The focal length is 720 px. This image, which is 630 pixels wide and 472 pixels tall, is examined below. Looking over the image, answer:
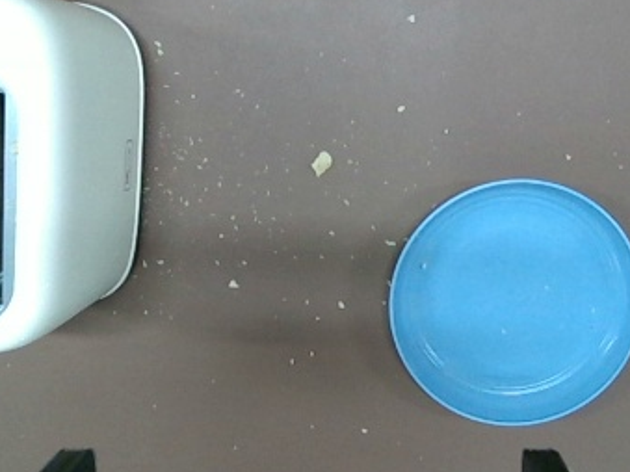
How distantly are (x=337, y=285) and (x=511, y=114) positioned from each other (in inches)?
7.66

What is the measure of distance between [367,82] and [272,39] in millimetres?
81

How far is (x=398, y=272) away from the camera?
1.842 ft

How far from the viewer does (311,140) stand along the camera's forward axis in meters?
0.567

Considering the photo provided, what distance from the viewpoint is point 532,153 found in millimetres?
556

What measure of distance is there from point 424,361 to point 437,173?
0.496 feet

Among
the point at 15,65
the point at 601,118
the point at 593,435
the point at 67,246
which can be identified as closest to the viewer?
the point at 15,65

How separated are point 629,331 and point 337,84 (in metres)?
0.301

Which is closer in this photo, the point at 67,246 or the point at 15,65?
the point at 15,65

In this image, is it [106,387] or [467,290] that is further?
[106,387]

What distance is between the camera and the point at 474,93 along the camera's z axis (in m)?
0.551

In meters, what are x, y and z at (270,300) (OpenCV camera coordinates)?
(-0.035, 0.051, 0.594)

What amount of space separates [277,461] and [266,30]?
356mm

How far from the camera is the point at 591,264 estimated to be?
561 millimetres

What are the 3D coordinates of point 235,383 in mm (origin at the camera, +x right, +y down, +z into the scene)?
(-65, 122, 611)

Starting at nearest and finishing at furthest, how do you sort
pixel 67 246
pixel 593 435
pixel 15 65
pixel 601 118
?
pixel 15 65
pixel 67 246
pixel 601 118
pixel 593 435

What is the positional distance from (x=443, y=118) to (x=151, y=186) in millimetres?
238

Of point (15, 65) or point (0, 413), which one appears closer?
point (15, 65)

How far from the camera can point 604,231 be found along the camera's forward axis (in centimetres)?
54.9

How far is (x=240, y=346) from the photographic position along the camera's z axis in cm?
60.4

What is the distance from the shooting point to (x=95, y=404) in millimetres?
623

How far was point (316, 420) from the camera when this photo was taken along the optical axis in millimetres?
612

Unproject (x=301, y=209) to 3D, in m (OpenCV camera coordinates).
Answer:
(-0.009, -0.022, 0.578)
